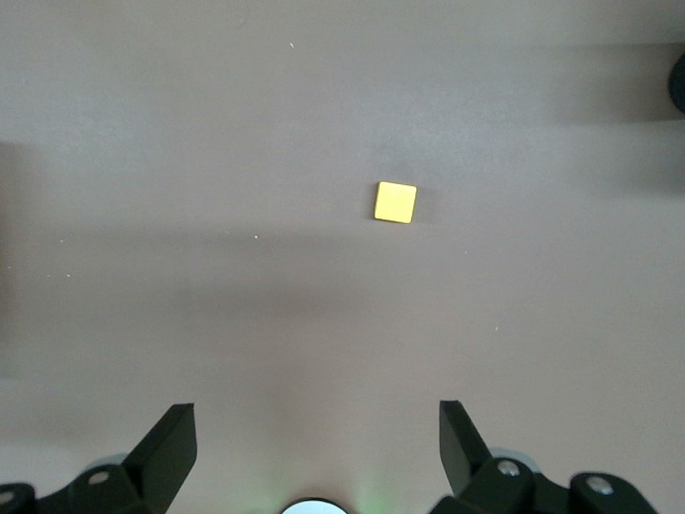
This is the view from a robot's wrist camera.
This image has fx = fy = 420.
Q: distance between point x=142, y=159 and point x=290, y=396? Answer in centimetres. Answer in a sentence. The real-world distance between point x=142, y=159 and point x=290, y=396 is approximately 43.5 cm.
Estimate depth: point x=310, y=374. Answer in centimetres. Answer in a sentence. Looking through the camera, point x=310, y=374 is about 66.5 cm away.
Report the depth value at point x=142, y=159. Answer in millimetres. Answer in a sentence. Relative to the camera, point x=142, y=159 sits at a depth of 614 mm.
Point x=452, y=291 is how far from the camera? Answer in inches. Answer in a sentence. Point x=452, y=291 sits 24.6 in from the camera.
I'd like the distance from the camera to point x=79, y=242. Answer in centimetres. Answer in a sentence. The estimated depth of point x=79, y=242 from the camera is 64.5 cm.
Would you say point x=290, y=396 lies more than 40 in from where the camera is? No
